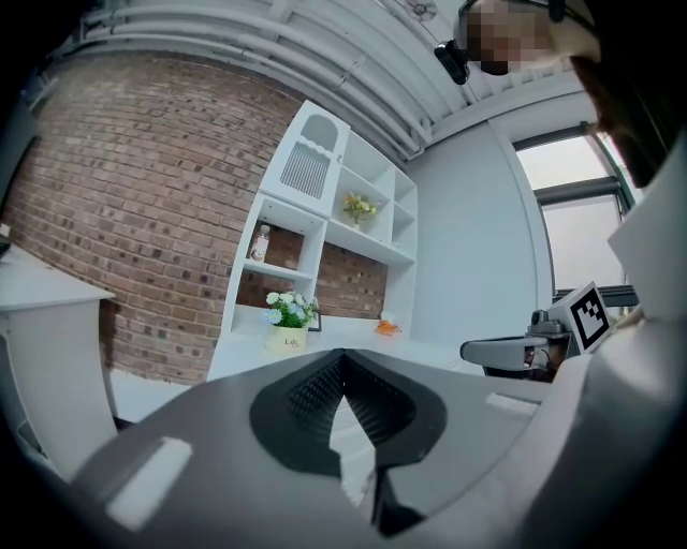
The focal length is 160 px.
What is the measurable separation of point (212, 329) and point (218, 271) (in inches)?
11.02

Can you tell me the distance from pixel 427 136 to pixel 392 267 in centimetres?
133.6

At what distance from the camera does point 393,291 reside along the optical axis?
1.140 meters

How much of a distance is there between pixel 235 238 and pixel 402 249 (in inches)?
41.50

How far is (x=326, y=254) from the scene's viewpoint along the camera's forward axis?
101.2cm

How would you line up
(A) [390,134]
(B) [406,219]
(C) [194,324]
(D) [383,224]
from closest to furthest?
(C) [194,324] → (D) [383,224] → (B) [406,219] → (A) [390,134]

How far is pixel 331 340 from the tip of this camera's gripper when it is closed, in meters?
0.622

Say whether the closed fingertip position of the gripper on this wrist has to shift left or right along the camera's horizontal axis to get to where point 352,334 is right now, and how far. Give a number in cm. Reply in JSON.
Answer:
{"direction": "right", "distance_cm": 4.6}

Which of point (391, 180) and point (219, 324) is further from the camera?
point (391, 180)

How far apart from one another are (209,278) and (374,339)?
876 mm

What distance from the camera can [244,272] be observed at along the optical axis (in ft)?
2.380

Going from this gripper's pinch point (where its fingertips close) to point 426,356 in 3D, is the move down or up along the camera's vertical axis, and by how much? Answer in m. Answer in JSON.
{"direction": "down", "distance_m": 0.304}

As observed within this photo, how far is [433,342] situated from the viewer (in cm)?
107.8

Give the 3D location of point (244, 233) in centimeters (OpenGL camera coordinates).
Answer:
(-32.5, 12.8, -47.8)

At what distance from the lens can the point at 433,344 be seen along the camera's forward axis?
0.835 metres

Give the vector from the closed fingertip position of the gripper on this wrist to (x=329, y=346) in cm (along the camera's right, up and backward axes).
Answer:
(-6.2, -23.3, -47.3)

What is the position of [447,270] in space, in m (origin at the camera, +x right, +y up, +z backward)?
(0.809, 0.009, -1.136)

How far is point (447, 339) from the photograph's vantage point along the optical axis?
3.300ft

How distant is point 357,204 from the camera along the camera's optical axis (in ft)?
2.971

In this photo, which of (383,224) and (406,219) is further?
(406,219)

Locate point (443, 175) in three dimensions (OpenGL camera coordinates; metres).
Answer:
(0.991, 0.954, -1.306)

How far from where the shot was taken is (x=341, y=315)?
1059 mm

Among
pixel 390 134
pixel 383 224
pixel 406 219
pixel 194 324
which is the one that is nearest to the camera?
pixel 194 324

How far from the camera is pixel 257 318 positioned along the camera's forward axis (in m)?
0.661

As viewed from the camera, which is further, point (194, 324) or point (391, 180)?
point (391, 180)

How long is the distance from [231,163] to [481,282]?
5.629ft

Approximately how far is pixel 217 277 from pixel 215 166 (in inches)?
23.17
